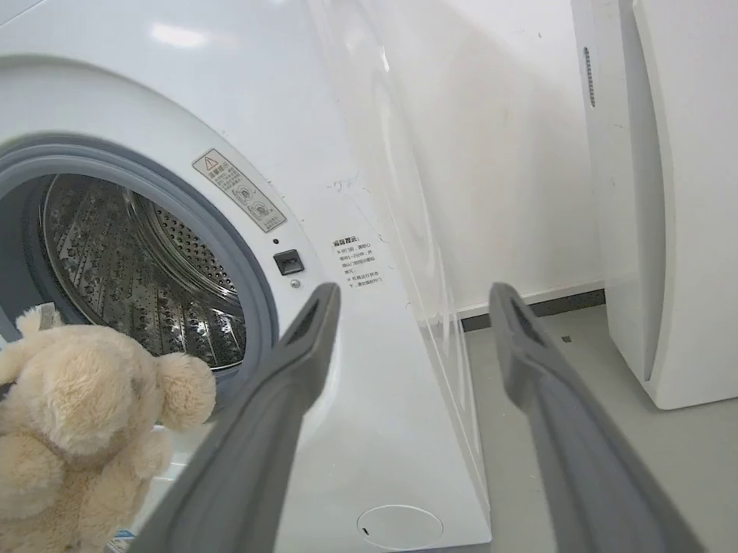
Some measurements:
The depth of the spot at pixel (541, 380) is 77 millimetres.
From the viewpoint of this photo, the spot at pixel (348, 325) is 355 millimetres away.
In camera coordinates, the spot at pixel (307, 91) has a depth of 270 millimetres.
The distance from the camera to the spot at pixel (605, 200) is 561 millimetres.
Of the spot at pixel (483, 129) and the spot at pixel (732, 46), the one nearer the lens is the spot at pixel (732, 46).
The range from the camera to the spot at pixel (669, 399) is 557 millimetres.
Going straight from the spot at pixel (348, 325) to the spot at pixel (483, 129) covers 570 millimetres.
